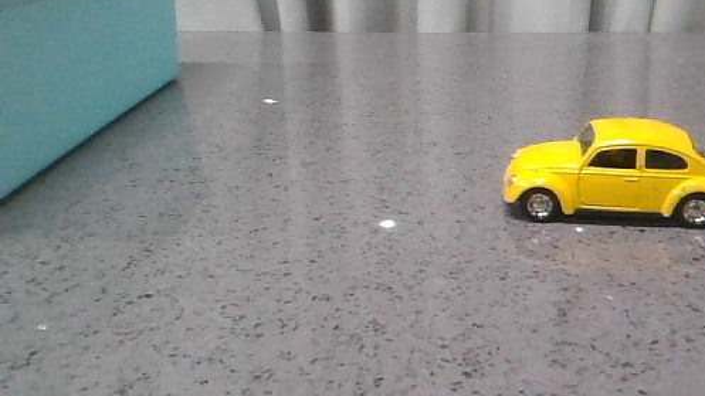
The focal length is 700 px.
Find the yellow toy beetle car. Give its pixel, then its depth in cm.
(654, 166), 30.4 cm
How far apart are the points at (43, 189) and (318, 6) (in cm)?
54.2
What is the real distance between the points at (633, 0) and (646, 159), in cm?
49.2
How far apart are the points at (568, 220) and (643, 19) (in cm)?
50.7
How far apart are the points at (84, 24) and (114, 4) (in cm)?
4.0
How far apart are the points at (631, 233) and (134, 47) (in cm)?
35.4
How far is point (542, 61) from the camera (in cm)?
76.4
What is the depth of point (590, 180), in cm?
30.7
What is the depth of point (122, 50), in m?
0.450
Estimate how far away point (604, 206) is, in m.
0.309
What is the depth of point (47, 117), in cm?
36.5
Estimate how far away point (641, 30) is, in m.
0.751
